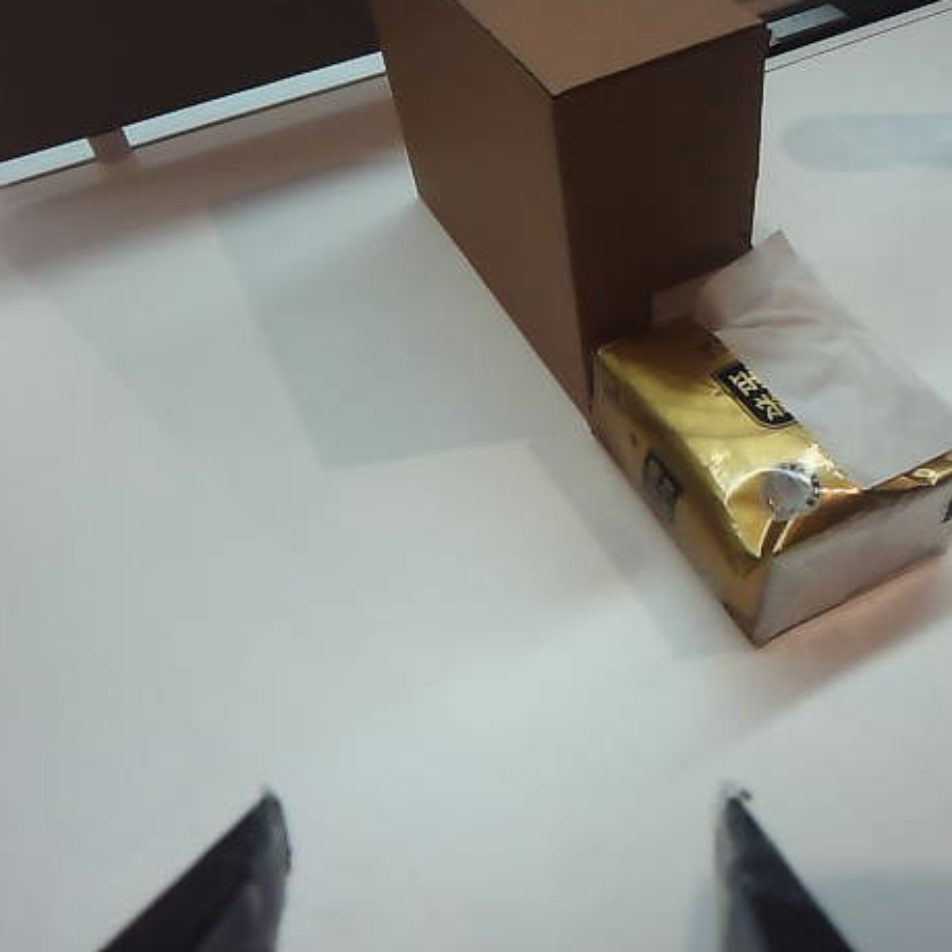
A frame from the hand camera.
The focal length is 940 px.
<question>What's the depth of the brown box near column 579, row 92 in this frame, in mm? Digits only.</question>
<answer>328</answer>
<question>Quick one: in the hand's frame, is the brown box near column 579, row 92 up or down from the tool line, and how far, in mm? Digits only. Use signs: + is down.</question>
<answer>-31</answer>
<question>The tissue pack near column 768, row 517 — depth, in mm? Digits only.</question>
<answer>343</answer>
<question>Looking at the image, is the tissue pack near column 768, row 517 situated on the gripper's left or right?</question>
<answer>right</answer>
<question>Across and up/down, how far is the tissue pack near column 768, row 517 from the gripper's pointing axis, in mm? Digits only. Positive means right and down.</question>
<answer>[72, 106]</answer>
